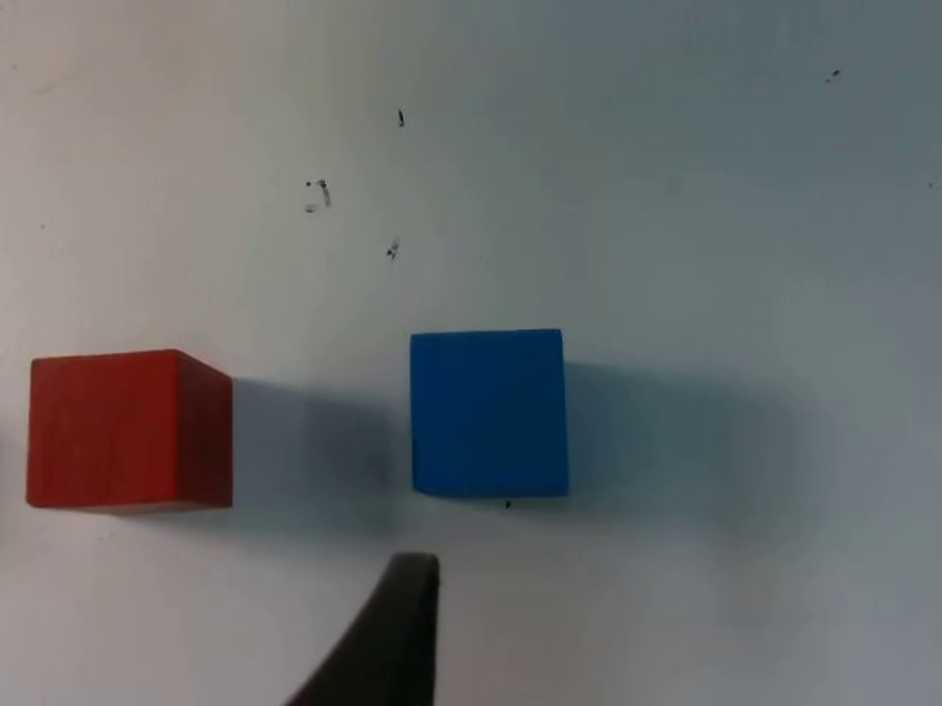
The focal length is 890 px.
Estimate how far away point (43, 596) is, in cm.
33.6
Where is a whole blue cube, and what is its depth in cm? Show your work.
Pixel: (489, 389)
Opposite edges: (487, 332), (490, 495)
Size in the image = √((490 - 487)² + (495 - 332)²) = 163 px
Actual size ≈ 5.2 cm
Depth = focal length · actual size / size in the image = 890 · 5.2 / 163 = 28.4 cm
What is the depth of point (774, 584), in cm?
31.2
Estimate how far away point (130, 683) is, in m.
0.326
